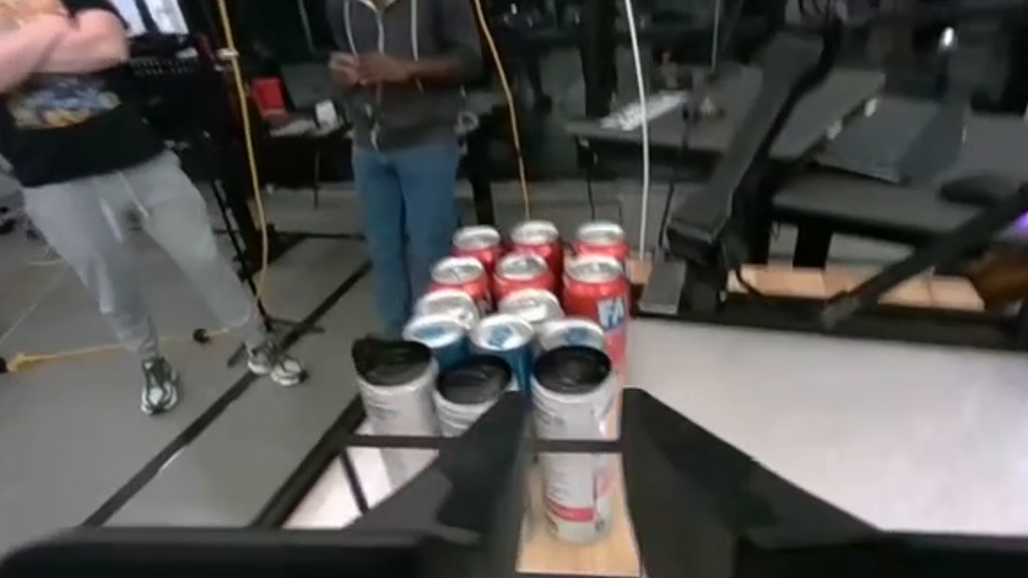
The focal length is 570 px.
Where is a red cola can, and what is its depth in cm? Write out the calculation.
Location: (476, 243)
Opposite edges: (453, 250), (501, 250)
Apparent span = 501 - 453 = 48 px
Physical span ≈ 5.4 cm
Distance = focal length × physical span / apparent span = 570 × 5.4 / 48 = 64.1 cm
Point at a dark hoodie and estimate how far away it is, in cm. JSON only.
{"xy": [406, 114], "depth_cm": 181.9}
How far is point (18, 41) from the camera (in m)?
1.36
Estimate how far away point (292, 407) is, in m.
2.12
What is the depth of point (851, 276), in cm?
80.4
